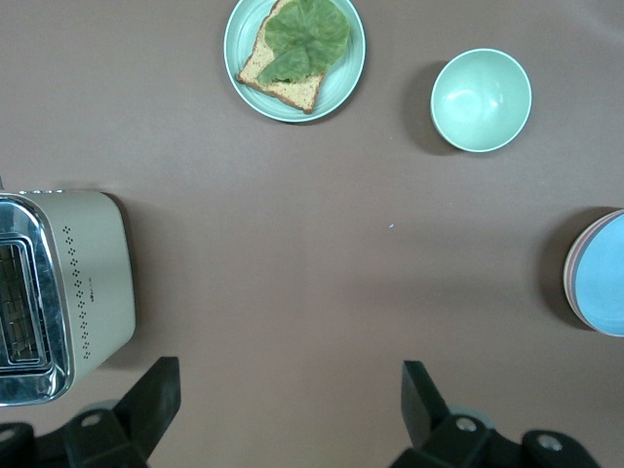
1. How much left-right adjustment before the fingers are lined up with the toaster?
left: 28.3 centimetres
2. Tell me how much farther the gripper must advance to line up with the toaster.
about 27.6 centimetres
